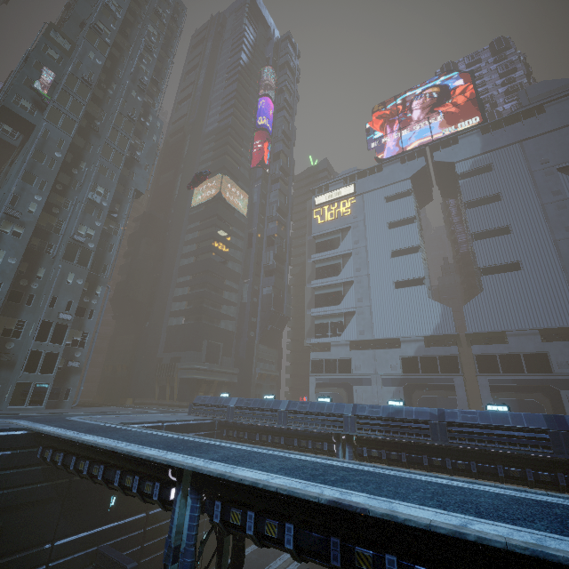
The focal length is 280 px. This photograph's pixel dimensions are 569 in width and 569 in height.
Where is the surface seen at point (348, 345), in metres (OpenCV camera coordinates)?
(11.19, 10.72, 50.09)

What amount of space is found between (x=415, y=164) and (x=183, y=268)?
161 ft

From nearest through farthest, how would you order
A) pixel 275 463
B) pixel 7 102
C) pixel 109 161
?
pixel 275 463 → pixel 7 102 → pixel 109 161

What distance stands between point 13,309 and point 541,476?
144ft

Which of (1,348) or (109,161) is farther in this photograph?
(109,161)

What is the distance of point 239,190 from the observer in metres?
63.2

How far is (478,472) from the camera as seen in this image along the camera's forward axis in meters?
17.4

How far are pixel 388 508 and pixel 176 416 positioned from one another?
87.1 ft

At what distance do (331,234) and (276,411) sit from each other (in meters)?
43.2

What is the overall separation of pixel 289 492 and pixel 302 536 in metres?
1.32

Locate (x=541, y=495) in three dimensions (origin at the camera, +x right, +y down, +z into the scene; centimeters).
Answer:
(740, 607, 818)

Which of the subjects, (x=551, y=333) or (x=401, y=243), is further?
(x=401, y=243)

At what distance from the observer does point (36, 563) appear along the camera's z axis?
15742mm

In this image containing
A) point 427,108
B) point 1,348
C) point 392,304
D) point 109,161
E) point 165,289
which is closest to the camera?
point 1,348

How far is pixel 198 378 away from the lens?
43.8 metres

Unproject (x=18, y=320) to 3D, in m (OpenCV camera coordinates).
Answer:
(-26.84, 3.63, 28.67)

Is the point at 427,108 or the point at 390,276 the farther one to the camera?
the point at 427,108

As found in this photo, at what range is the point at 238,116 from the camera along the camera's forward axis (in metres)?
67.4

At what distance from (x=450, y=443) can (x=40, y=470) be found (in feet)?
81.1

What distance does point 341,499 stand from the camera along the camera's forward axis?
22.9ft

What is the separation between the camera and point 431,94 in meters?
58.1

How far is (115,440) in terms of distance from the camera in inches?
537

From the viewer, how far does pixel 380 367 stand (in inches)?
1809
